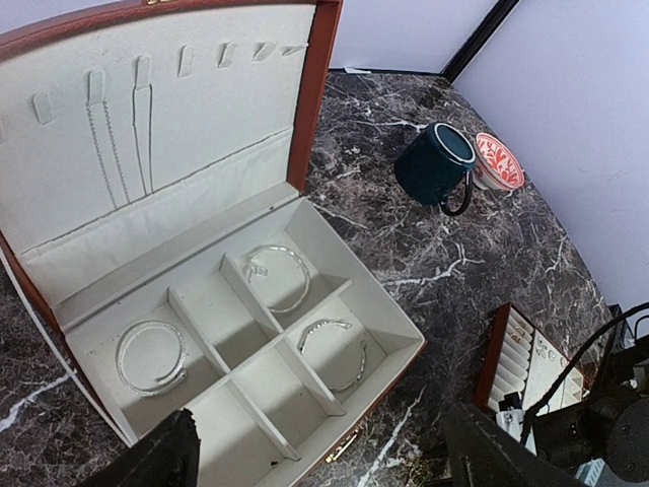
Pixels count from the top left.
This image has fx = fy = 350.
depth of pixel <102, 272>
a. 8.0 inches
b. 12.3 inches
a.
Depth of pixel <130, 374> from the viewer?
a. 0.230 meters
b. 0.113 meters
a.
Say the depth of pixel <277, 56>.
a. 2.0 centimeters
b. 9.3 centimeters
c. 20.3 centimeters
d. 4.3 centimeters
c.
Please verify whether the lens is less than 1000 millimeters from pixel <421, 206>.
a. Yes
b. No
a.
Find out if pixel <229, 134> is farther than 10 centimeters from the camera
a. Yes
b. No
a.
